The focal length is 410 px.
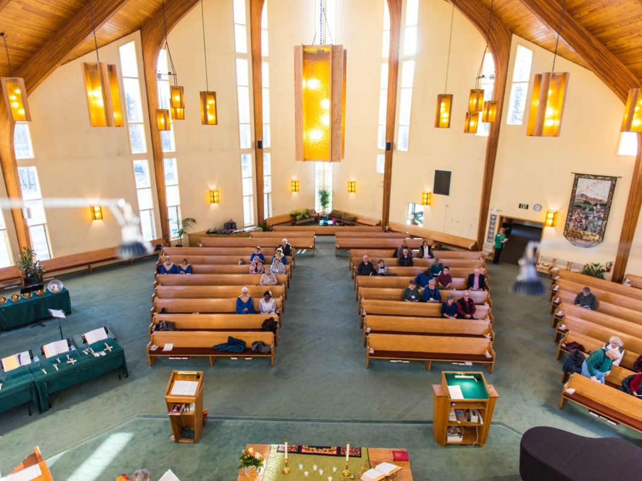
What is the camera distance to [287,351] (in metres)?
7.98

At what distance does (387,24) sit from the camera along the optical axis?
1484 cm

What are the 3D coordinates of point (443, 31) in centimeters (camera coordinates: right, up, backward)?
(398, 677, -1335)

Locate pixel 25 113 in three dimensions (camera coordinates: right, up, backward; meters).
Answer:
(-5.25, 2.26, -7.27)

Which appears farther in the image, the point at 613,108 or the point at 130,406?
the point at 613,108

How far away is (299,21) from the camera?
15.5 metres

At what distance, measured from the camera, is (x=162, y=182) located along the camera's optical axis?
1339 cm

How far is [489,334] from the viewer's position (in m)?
7.75

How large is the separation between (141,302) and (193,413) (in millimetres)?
5432

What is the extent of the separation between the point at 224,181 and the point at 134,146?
3282mm

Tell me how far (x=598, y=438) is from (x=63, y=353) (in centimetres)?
772

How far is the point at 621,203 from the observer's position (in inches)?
425

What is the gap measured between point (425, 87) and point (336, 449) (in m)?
12.5

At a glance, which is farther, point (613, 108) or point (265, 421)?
point (613, 108)

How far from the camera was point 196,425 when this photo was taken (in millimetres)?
5601

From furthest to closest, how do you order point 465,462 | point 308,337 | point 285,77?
point 285,77, point 308,337, point 465,462

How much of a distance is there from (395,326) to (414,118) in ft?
30.1

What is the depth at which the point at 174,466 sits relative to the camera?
207 inches

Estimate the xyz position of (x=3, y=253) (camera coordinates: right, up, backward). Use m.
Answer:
(-8.36, -0.33, -10.78)

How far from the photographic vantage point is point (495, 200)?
43.5ft

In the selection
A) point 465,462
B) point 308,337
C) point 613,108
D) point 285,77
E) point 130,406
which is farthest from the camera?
point 285,77

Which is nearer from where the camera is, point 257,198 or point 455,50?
point 455,50

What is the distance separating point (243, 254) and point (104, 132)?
560cm
